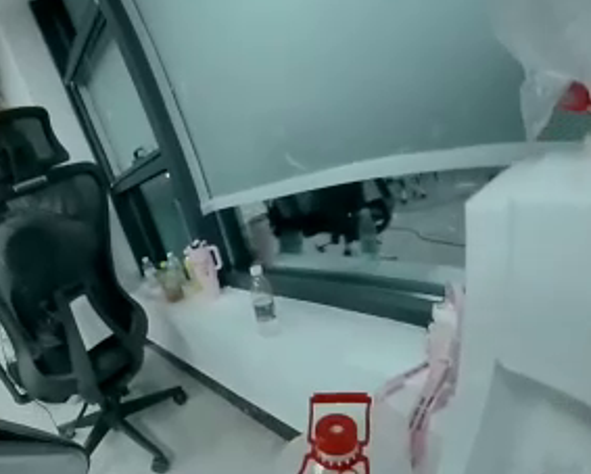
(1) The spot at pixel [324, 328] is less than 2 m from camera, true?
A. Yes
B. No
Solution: A. Yes
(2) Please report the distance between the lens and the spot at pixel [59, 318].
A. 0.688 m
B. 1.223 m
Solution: A. 0.688 m
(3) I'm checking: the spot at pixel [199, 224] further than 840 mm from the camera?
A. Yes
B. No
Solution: A. Yes
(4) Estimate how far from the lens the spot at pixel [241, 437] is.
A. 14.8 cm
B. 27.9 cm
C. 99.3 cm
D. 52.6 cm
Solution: C. 99.3 cm
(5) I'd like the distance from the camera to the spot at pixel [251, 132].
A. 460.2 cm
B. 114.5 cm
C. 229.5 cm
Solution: B. 114.5 cm
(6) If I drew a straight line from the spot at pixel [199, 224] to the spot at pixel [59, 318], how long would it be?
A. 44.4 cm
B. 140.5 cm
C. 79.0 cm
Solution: C. 79.0 cm
